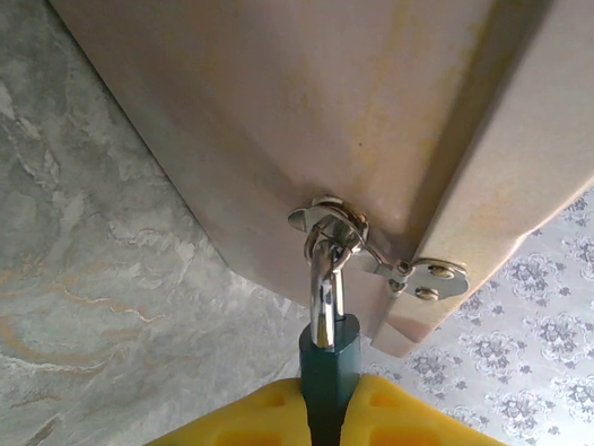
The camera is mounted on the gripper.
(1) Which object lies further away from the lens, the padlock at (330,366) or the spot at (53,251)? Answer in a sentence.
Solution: Given the padlock at (330,366) and the spot at (53,251), the farther one from the lens is the spot at (53,251).
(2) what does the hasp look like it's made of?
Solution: shiny metal
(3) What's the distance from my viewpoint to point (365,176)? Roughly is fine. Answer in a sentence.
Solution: The depth of point (365,176) is 0.07 metres.
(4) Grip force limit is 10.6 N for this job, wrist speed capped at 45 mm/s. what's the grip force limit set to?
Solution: 10.6 N
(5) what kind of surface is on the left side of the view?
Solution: grey marble-look surface with veins
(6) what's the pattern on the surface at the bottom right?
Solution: It has a repeating ornate floral pattern on a pale background.
